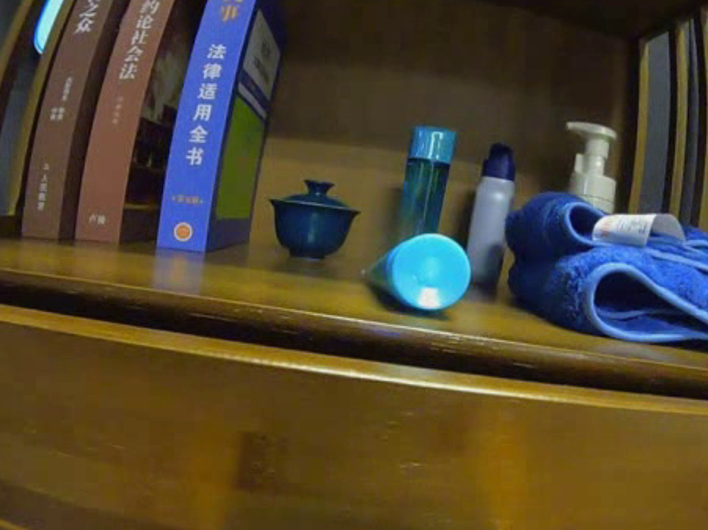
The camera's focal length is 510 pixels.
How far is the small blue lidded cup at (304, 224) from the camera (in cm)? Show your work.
True span ≈ 6.3 cm
Endpoints: (277, 239), (346, 204)
Apparent span = √((346 − 277)² + (239 − 204)²) = 77 px
Distance = focal length × true span / apparent span = 510 × 6.3 / 77 = 41.7 cm
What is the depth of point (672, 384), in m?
0.168
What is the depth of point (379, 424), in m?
0.133
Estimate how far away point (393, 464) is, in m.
0.136
